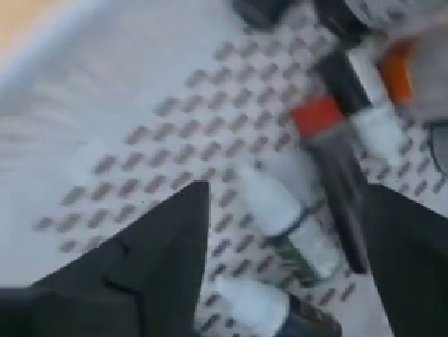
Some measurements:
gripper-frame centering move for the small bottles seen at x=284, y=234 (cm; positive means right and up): 0.1, -3.8
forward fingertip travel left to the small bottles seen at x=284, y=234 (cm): 4.0
